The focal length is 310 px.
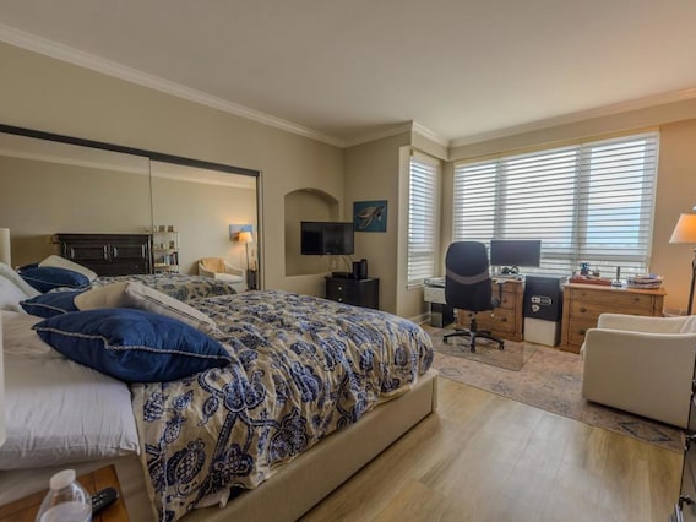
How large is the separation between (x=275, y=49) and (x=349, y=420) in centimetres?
262

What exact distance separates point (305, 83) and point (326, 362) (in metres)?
2.58

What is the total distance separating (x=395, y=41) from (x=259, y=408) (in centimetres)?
253

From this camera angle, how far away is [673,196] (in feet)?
10.5

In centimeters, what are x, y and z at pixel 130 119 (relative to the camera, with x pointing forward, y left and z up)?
(271, 191, 124)

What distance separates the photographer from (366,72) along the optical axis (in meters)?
2.73

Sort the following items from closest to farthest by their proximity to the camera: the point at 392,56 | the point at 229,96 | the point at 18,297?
the point at 18,297, the point at 392,56, the point at 229,96

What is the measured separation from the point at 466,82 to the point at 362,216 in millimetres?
2069

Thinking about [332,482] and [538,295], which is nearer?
[332,482]

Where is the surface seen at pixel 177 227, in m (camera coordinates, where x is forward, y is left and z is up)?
(3.02, 1.67, 0.33)

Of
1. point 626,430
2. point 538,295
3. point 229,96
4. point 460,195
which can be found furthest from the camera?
point 460,195

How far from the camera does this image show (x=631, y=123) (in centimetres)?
333

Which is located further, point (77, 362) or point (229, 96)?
point (229, 96)

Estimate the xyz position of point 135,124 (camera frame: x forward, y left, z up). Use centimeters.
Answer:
(274, 188, 121)

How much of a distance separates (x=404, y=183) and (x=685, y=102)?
2787 millimetres

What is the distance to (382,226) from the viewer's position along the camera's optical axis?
4226 mm

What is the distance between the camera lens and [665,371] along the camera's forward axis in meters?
2.05

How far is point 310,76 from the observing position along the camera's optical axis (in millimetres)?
2783

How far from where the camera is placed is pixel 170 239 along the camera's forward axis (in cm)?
297

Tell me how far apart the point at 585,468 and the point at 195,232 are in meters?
3.49

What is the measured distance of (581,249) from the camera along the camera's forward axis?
149 inches

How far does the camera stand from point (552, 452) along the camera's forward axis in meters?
1.86

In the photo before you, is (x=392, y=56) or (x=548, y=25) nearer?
(x=548, y=25)
